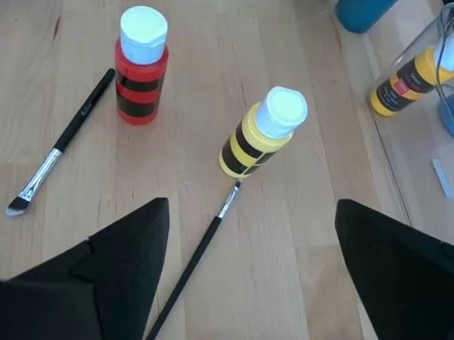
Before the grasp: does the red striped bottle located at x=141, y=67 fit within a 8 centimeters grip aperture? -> Yes.
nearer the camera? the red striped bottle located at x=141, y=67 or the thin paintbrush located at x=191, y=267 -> red striped bottle
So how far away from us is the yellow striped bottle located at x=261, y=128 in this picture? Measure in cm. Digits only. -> 21.0
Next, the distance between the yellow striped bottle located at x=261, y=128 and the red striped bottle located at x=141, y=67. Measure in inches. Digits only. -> 3.3
